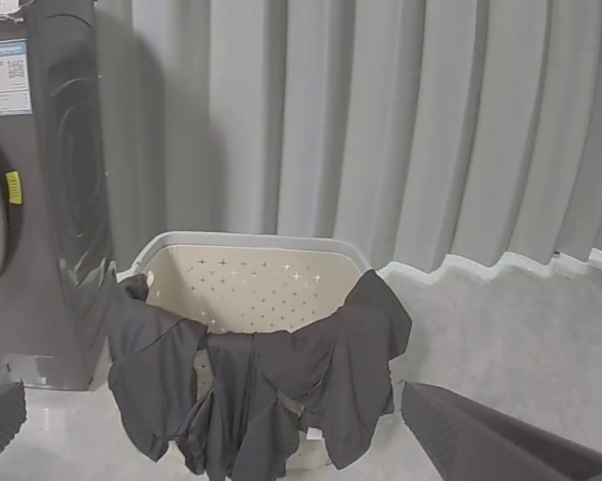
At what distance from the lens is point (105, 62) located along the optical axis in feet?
2.886

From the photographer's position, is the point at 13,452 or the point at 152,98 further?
the point at 152,98

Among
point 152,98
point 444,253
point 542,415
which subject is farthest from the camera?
point 444,253

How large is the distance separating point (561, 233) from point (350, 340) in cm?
130.1

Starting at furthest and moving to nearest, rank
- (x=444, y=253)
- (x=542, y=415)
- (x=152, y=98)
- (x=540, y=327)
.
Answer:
(x=444, y=253)
(x=540, y=327)
(x=152, y=98)
(x=542, y=415)

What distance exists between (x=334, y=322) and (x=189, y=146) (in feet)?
2.375

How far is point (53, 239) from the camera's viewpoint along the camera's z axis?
1.946 ft

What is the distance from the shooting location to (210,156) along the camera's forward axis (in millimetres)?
1116

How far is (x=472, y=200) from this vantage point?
132.4 centimetres

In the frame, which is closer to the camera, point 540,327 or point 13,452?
point 13,452

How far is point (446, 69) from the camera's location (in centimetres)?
107.5

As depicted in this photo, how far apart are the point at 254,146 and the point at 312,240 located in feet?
1.356

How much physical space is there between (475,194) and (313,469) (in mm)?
988

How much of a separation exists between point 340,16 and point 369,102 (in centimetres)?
24.9

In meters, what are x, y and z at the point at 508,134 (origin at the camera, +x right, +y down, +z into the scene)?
(0.660, -0.309, 1.197)

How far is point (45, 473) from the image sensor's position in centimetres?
58.5

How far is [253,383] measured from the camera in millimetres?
532

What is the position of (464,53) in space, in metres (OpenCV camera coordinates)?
(0.473, -0.499, 1.036)

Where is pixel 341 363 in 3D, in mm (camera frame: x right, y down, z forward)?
(55, 159, 525)

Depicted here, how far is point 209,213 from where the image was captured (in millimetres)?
1185

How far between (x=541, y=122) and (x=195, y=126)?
43.69 inches

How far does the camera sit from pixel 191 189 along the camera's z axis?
1109mm

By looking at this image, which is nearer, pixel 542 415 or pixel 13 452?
pixel 13 452
